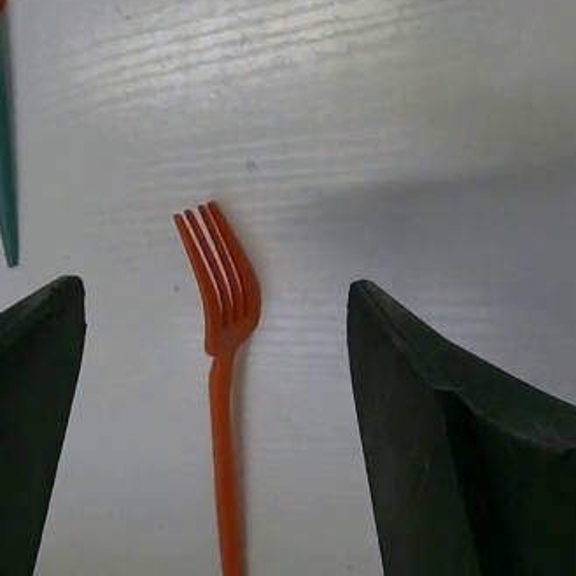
1. Point to the fork.
223,457
